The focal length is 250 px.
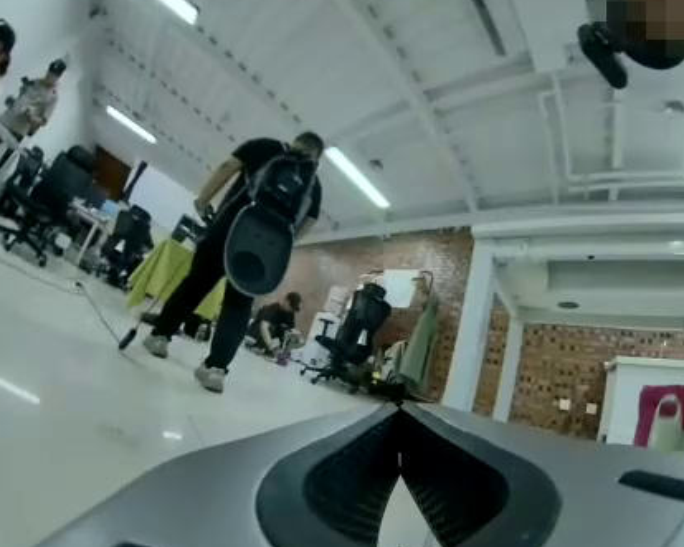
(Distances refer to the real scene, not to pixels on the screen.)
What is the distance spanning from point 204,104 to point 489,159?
13.952ft

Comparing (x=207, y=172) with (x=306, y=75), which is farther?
(x=207, y=172)

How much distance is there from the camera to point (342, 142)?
3.291 metres

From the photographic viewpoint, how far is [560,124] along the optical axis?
148.7 centimetres

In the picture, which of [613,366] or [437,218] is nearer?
[613,366]

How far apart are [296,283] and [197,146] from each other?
3.468 meters

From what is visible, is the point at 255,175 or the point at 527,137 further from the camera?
the point at 527,137

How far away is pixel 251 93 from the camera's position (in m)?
2.790

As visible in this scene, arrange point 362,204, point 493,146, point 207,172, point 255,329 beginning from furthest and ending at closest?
point 207,172 → point 362,204 → point 255,329 → point 493,146

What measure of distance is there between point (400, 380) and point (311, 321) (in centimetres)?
244.5

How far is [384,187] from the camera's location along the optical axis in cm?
381.2

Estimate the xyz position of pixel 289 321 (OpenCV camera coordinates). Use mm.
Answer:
(-724, 654, 3450)

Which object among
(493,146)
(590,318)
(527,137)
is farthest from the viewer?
(493,146)

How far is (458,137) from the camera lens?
244.9 cm

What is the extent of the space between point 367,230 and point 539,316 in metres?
3.942

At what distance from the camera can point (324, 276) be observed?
4843 mm

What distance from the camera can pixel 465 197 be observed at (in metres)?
3.008

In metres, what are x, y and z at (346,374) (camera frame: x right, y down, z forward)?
(0.022, 1.073, 2.568)

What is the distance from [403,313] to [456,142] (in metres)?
2.230

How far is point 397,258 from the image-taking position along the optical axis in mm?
3749

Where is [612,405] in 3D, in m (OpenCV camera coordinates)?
(1.905, 0.983, 1.024)

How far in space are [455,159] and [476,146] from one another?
0.968 feet

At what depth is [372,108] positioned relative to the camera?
8.483 feet
